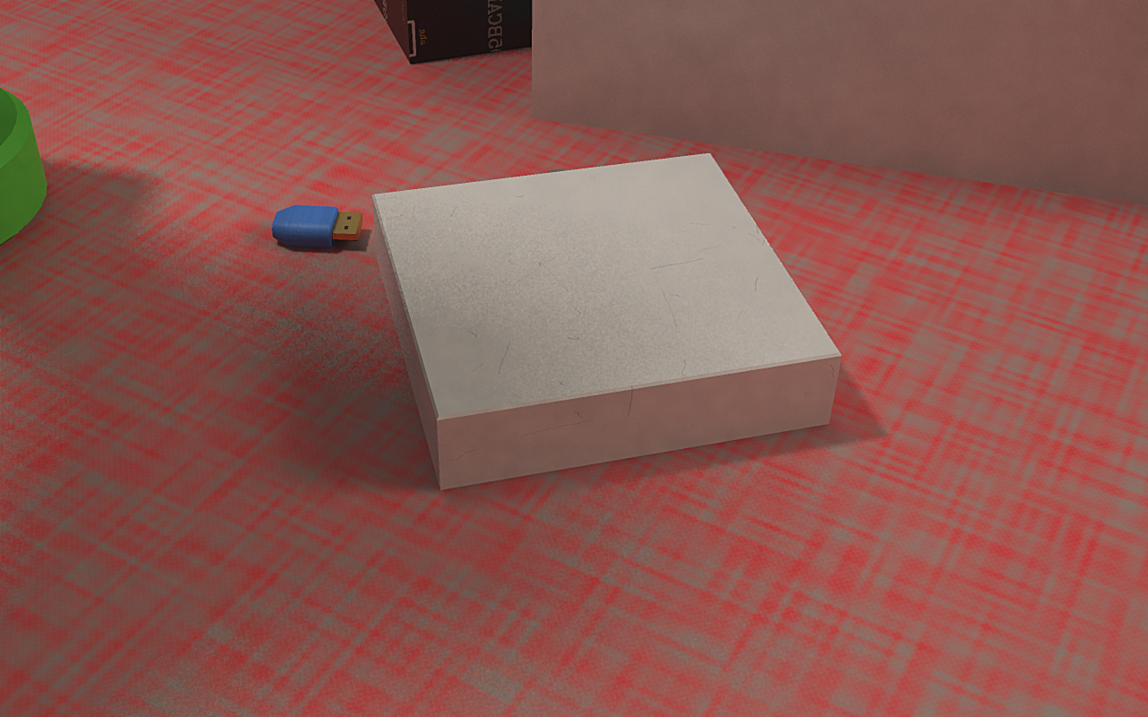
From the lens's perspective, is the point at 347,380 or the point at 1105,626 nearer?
the point at 1105,626

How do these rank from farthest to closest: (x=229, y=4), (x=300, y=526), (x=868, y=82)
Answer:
(x=229, y=4), (x=868, y=82), (x=300, y=526)

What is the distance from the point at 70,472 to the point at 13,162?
0.138m

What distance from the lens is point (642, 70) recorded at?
562mm

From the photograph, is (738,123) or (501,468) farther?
(738,123)

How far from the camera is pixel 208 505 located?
0.410m

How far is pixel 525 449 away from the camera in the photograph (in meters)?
0.415

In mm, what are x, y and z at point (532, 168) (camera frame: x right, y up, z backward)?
(-17, 76, -557)

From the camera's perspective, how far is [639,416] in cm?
41.9

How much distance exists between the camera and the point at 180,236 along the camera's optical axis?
0.515 metres

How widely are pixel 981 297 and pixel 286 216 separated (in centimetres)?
25.1

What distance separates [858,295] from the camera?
1.631ft

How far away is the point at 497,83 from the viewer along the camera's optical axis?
2.000ft

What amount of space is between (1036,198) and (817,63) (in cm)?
10.1

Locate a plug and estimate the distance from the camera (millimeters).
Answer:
[316,226], 505 millimeters

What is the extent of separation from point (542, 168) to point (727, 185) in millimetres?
92

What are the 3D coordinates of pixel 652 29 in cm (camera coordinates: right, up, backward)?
(3.1, 12.9, -55.0)

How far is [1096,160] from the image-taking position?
0.541 m
